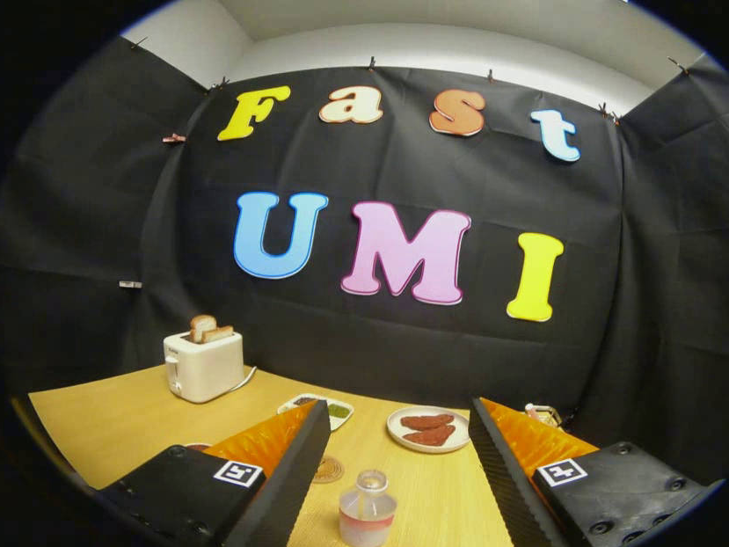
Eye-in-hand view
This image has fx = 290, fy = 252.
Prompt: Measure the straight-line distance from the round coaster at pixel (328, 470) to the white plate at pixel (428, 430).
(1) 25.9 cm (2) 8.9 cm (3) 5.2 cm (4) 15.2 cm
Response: 1

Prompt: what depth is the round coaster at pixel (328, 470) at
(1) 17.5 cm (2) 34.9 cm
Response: 2

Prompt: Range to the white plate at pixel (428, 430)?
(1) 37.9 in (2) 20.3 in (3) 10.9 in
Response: 2

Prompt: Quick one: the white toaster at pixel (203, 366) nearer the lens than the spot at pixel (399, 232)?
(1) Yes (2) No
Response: 1

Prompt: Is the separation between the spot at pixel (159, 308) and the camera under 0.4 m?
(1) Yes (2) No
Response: 2

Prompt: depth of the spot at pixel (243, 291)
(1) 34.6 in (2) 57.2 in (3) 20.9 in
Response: 1

